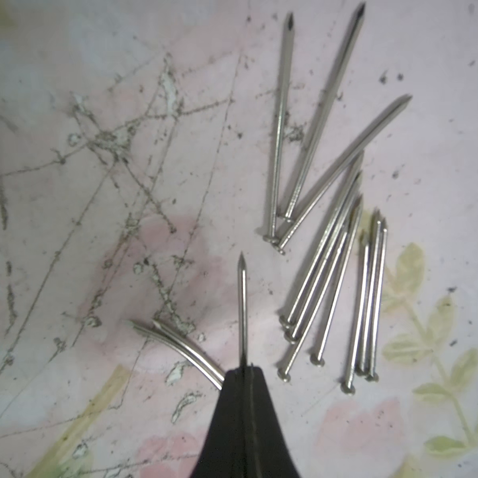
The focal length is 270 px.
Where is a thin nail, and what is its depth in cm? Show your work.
Pixel: (317, 361)
Edge pixels: (316, 365), (359, 194)
Apparent size = √((359 − 316)² + (365 − 194)²) = 176 px
Actual size ≈ 7.5 cm
Distance = focal length × actual size / apparent size = 270 × 7.5 / 176 = 11.5 cm
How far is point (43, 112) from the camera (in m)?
0.094
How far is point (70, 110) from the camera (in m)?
0.095
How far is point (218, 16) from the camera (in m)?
0.091
